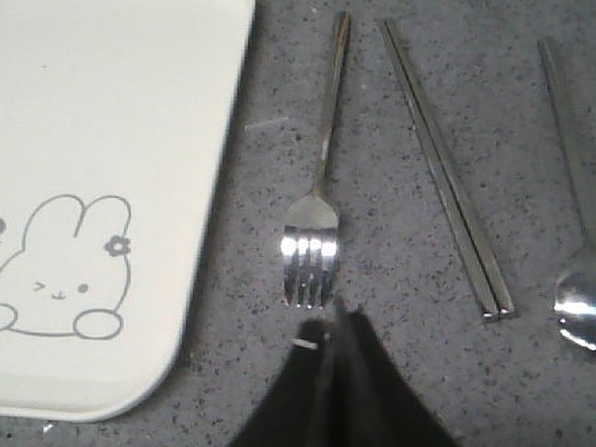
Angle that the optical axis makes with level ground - 58°
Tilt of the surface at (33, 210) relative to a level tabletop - 0°
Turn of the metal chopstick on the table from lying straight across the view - 80°
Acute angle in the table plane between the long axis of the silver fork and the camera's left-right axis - 85°
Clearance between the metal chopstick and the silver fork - 0.7 in
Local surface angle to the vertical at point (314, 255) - 89°
